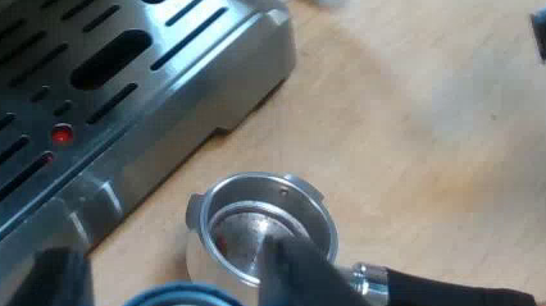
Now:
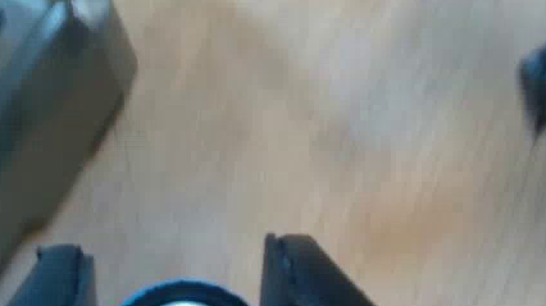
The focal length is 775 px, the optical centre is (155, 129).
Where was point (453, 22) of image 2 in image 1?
[517, 83]
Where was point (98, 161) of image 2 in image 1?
[259, 119]
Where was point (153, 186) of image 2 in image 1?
[293, 138]
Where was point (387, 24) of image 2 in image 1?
[470, 77]
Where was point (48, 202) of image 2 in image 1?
[229, 125]
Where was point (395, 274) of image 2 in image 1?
[448, 215]
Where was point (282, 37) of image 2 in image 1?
[394, 72]
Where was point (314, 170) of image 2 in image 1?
[403, 150]
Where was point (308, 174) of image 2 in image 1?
[398, 151]
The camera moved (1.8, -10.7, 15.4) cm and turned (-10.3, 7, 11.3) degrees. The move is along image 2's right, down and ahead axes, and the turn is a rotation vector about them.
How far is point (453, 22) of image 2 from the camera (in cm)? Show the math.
In image 1: (517, 83)
Lens distortion: small
Corrected for the turn = (517, 83) rotated by (10.3, -7, -11.3) degrees = (389, -115)
Disparity in y = -115 - 22 = -137 px
Pixels from centre = -115 - 129 = -244 px
Depth = (focal length * move down - pixels from centre * move ahead) / disparity = (775 * (-10.7) - (-244) * 15.4) / (-137) = (-8292.5 - (-3757.6)) / (-137) = -4534.9 / (-137) = 33.1 cm
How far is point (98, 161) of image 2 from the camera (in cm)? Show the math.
In image 1: (259, 119)
Lens distortion: small
Corrected for the turn = (259, 119) rotated by (10.3, -7, -11.3) degrees = (147, -32)
Disparity in y = -32 - 161 = -193 px
Pixels from centre = -32 - 129 = -161 px
Depth = (focal length * move down - pixels from centre * move ahead) / disparity = (775 * (-10.7) - (-161) * 15.4) / (-193) = (-8292.5 - (-2479.4)) / (-193) = -5813.1 / (-193) = 30.1 cm
